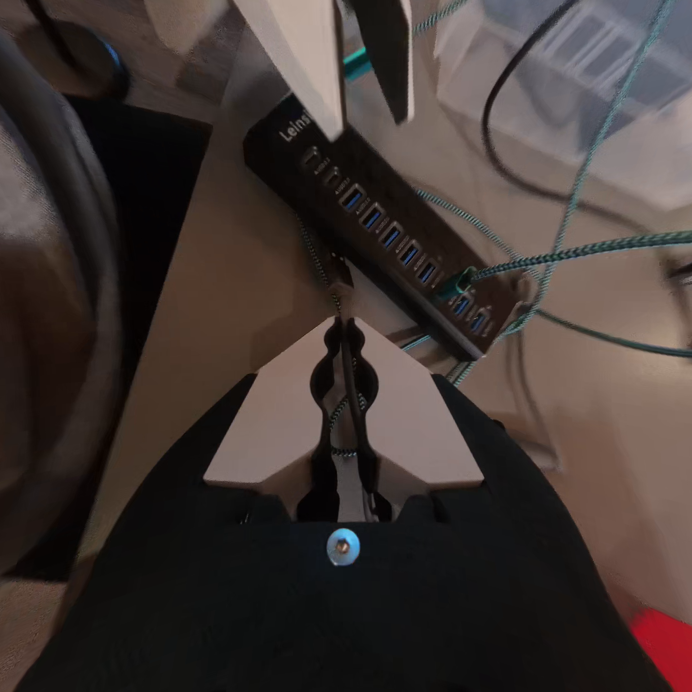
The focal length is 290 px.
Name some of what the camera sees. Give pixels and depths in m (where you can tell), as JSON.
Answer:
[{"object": "braided cable", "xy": [336, 301]}, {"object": "long black hub", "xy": [378, 228], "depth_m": 0.150}]

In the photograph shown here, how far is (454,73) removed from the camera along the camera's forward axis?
0.190 meters

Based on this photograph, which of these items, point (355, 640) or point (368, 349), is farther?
point (368, 349)

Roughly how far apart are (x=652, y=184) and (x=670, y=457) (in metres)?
0.235

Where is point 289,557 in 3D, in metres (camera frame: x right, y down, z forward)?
(-0.009, 0.036, 0.049)

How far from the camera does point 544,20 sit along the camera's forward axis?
0.509 ft

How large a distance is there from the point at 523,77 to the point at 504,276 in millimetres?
124

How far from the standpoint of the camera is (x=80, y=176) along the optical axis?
0.201 metres

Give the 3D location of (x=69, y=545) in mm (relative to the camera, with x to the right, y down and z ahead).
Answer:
(-194, 140, 203)

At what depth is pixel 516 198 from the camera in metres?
0.225

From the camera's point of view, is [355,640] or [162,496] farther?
[162,496]

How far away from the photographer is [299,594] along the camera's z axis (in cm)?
4.5

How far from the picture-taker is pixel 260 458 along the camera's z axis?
6.9cm

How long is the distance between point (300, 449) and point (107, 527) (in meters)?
0.119

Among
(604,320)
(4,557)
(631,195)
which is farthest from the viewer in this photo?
(631,195)

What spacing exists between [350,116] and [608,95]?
6.58 inches

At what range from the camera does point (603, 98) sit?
0.624ft

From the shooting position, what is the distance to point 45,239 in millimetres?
163
